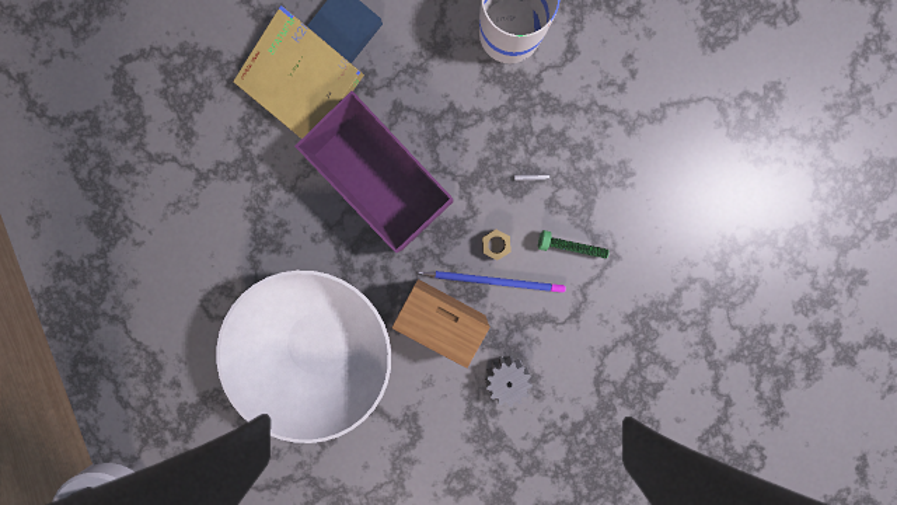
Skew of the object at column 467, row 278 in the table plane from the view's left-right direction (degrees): 6
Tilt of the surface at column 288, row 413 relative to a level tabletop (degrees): 56
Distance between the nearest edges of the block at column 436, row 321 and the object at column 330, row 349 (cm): 0.6
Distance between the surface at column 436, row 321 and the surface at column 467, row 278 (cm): 6.3
